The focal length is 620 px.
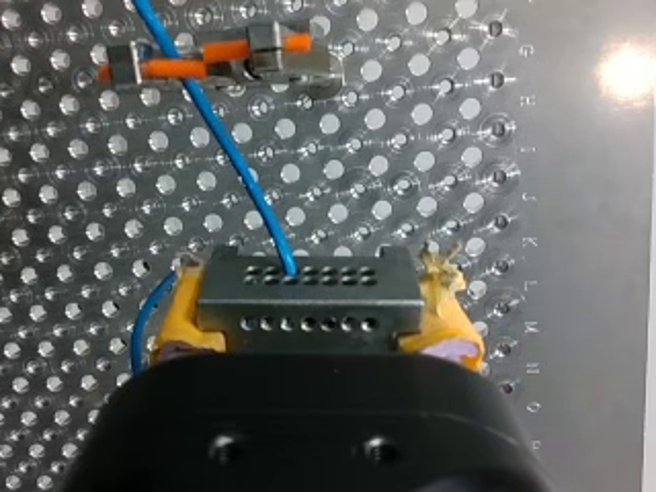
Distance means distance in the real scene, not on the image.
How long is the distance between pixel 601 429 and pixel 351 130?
198 millimetres

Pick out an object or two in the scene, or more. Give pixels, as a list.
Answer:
- clip [224,64]
- connector [304,298]

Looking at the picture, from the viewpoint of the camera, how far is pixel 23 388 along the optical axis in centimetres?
35.5

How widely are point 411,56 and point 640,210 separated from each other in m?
0.128

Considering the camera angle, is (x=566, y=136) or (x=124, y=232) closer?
(x=566, y=136)

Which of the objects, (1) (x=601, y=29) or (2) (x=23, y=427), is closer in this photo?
(1) (x=601, y=29)

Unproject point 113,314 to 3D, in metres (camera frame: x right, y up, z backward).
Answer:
(-0.119, -0.038, -0.339)

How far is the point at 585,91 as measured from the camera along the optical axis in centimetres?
28.3

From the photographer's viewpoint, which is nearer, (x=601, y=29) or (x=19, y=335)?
(x=601, y=29)

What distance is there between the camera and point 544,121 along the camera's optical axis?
288mm

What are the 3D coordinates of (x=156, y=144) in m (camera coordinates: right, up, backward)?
(-0.087, 0.052, -0.313)

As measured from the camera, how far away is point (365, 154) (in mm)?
302

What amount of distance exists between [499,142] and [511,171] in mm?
15

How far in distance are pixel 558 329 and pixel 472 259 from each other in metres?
0.055

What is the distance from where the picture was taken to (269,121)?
0.998ft

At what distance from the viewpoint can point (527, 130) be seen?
0.290m

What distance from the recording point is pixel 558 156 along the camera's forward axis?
29.1 cm

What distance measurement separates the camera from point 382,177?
30.3cm
